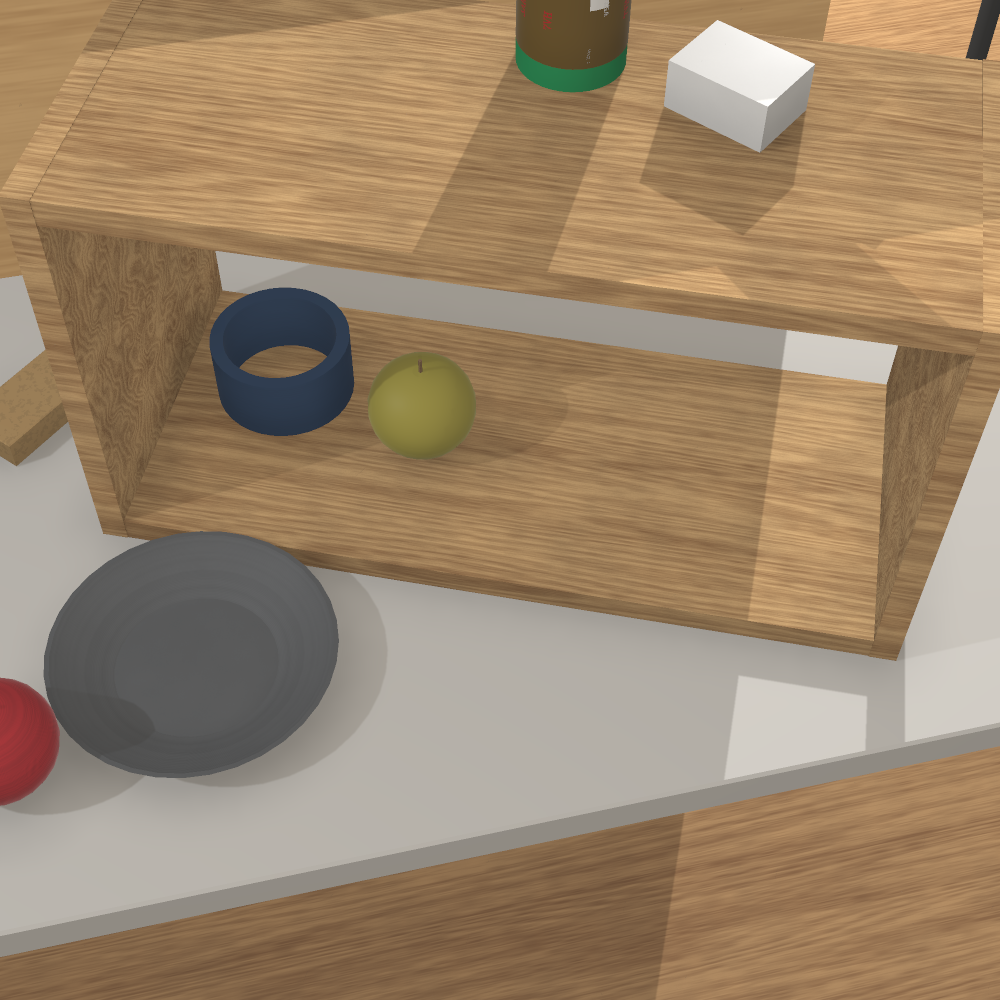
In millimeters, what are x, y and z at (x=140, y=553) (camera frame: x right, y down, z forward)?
(-228, 34, 998)

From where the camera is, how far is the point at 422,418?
1.007 m

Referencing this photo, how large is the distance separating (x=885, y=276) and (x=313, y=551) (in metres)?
0.410

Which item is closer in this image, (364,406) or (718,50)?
(718,50)

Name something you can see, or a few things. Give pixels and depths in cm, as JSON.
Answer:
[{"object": "box", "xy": [29, 410], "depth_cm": 107.3}]

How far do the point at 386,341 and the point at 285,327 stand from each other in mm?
72

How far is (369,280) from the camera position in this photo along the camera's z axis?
1.186 meters

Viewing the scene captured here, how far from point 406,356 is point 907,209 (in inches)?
13.88

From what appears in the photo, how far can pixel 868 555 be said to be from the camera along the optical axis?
1.009 meters

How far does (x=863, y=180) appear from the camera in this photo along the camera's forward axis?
2.705ft

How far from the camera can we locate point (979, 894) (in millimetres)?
1655

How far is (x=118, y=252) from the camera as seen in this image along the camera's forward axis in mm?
941

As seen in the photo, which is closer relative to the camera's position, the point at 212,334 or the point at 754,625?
the point at 754,625

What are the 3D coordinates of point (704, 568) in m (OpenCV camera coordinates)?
(0.130, 0.043, 1.001)

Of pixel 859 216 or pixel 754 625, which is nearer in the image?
pixel 859 216

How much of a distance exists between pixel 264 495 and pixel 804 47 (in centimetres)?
43.7

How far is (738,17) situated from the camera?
1472 millimetres

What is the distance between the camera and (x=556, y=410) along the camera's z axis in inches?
42.66
